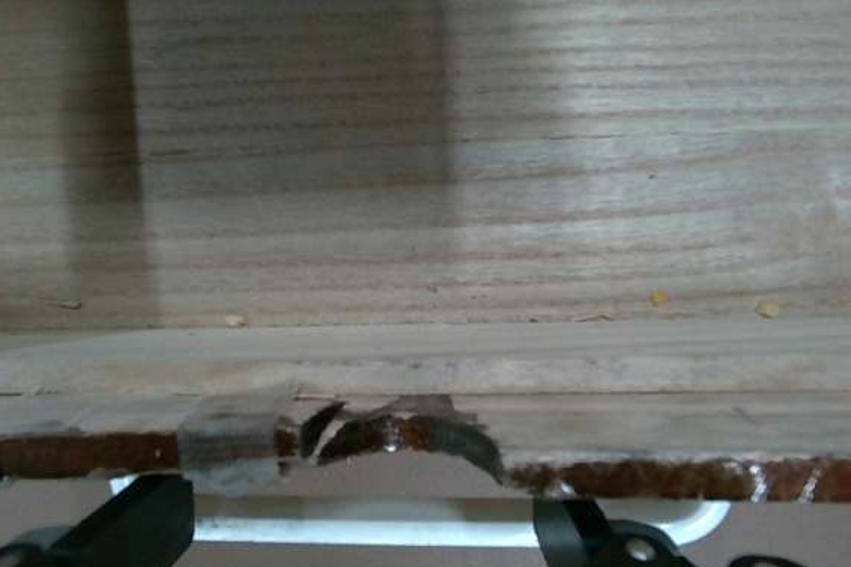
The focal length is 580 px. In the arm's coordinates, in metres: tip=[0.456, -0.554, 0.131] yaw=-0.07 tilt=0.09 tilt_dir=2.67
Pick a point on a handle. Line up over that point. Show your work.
Handle: at (364, 521)
Spot straight below the gripper: (368, 459)
Error right in the image ≈ -0.002 m
Error up in the image ≈ -0.022 m
Image right, in the arm's axes = (cos(yaw), sin(yaw)) = (cos(-0.07), sin(-0.07)) = (0.998, -0.070)
Image up, in the arm's axes = (-sin(yaw), cos(yaw)) = (0.070, 0.998)
Move = error right × image right + error up × image up = -0.002 × (0.998, -0.070) + (-0.022) × (0.070, 0.998) = (-0.004, -0.022) m
New position = tip + move = (0.456, -0.554) + (-0.004, -0.022) = (0.452, -0.576) m
Length of the move = √((-0.004)² + (-0.022)²) = 0.022 m
Already lined up (within 0.02 m)? 0.022 ≥ 0.02, so no
